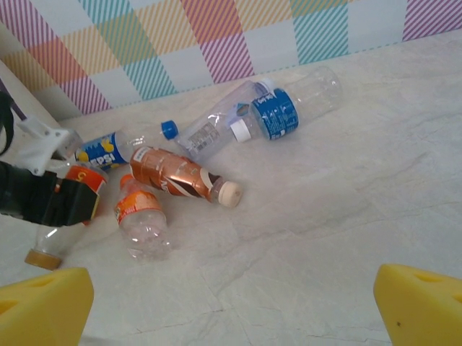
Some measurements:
If the robot clears objects from left to right in the image, which does it pick first, the blue-labelled bottle seen at 276,113 or the brown bottle seen at 172,173? Format: JSON
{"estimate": "the brown bottle"}
Claim one: the brown bottle seen at 172,173 sits left of the blue-labelled bottle seen at 276,113. Claim two: the brown bottle seen at 172,173 sits right of the blue-labelled bottle seen at 276,113. Which claim is true, the second claim or the first claim? Format: JSON
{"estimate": "the first claim"}
